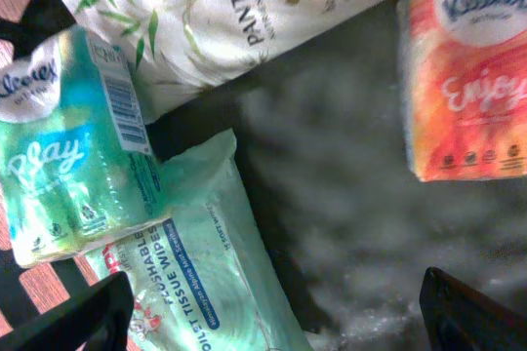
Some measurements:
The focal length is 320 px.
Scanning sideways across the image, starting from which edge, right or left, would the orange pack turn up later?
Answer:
left
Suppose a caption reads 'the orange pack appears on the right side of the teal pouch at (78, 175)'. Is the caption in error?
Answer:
no
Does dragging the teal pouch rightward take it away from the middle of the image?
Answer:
no
